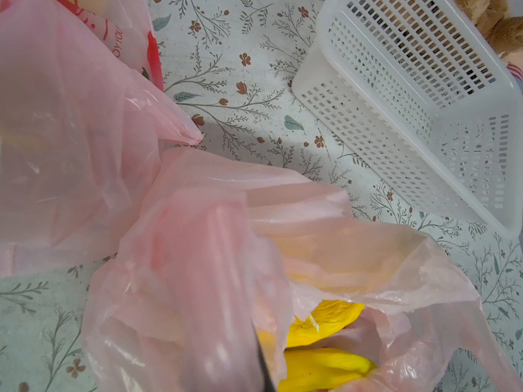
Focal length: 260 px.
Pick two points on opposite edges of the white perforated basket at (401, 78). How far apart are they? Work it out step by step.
Physical size: about 25.2 cm
Opposite edges: (366, 163), (482, 39)
Size in pixels = sqrt((482 - 366)^2 + (163 - 39)^2) = 170 px
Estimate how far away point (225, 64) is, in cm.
31.4
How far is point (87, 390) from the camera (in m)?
0.202
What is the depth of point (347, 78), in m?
0.245
